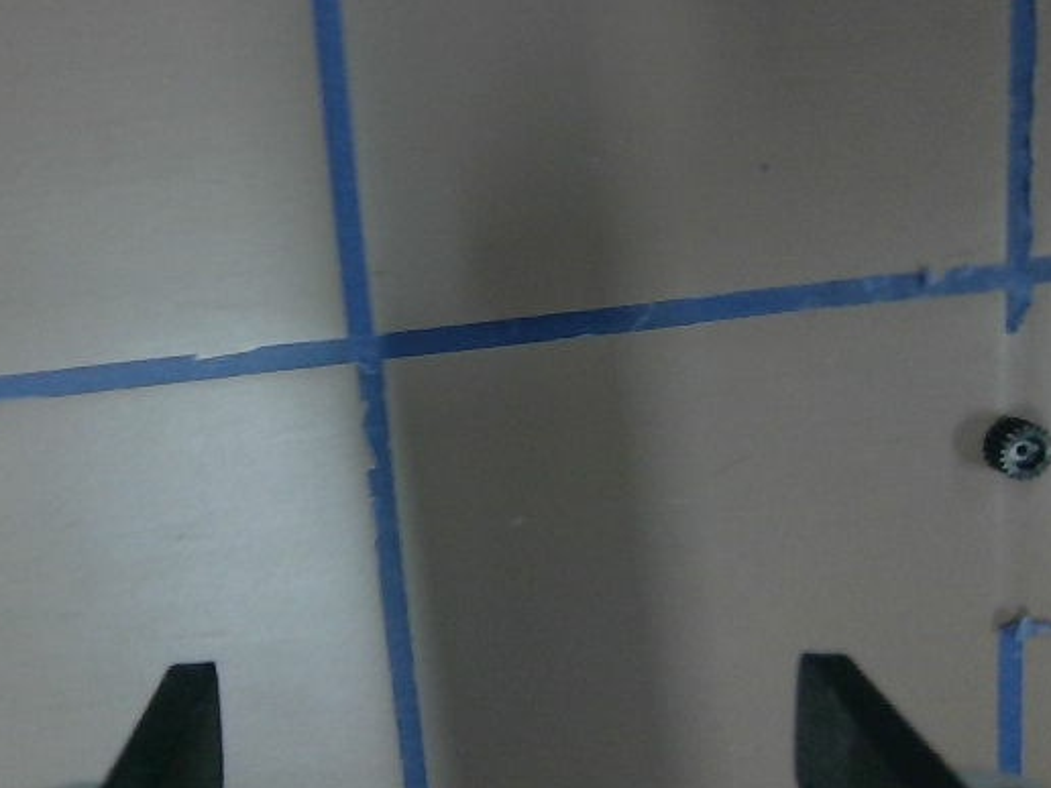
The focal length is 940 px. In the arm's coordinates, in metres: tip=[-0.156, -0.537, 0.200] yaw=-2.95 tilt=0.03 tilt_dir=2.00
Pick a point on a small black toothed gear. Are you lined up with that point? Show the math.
Small black toothed gear: pixel (1019, 446)
Where the gripper would land: (461, 414)
Error right in the picture ≈ 0.212 m
Error up in the picture ≈ -0.016 m
Picture right, in the arm's axes = (cos(yaw), sin(yaw)) = (cos(-2.95), sin(-2.95)) = (-0.982, -0.190)
Picture up, in the arm's axes = (-sin(yaw), cos(yaw)) = (0.190, -0.982)
Move = error right × picture right + error up × picture up = 0.212 × (-0.982, -0.190) + (-0.016) × (0.190, -0.982) = (-0.211, -0.025) m
Goal = tip + move = (-0.156, -0.537) + (-0.211, -0.025) = (-0.367, -0.562) m
Distance to move = √((-0.211)² + (-0.025)²) = 0.212 m
Lined up (within 0.02 m)? 0.212 ≥ 0.02, so no
